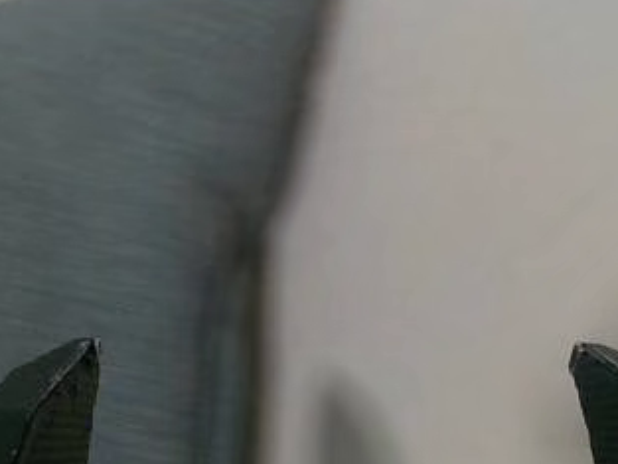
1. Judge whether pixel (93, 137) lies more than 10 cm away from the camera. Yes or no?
yes
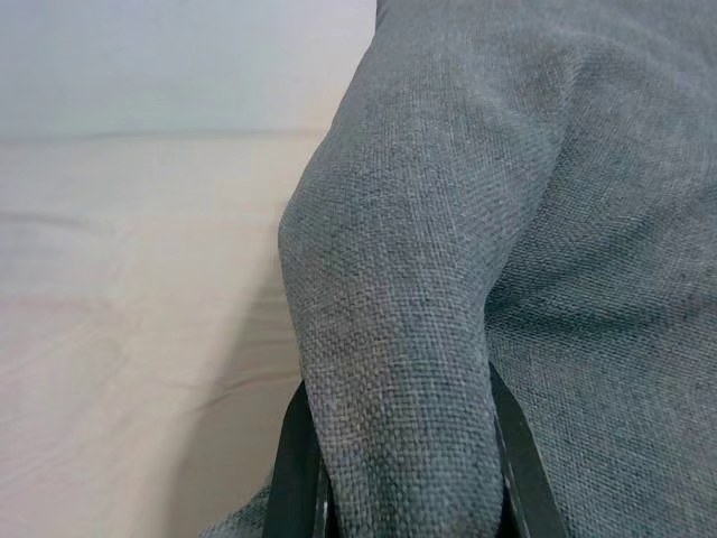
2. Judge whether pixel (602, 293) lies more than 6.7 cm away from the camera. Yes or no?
yes
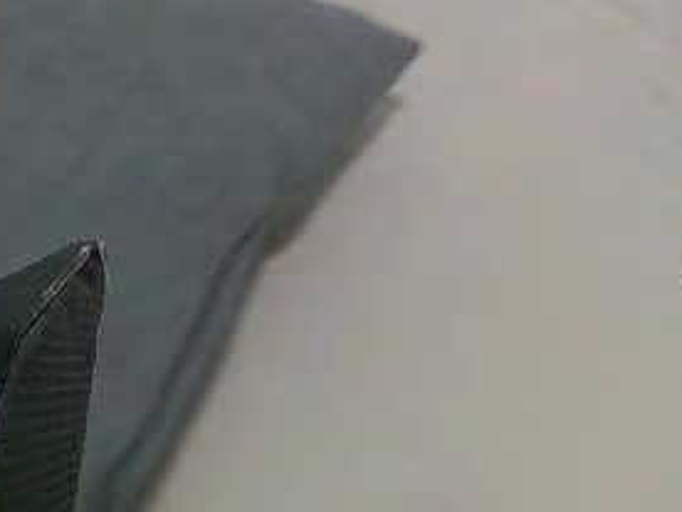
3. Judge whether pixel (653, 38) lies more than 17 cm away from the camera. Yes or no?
yes
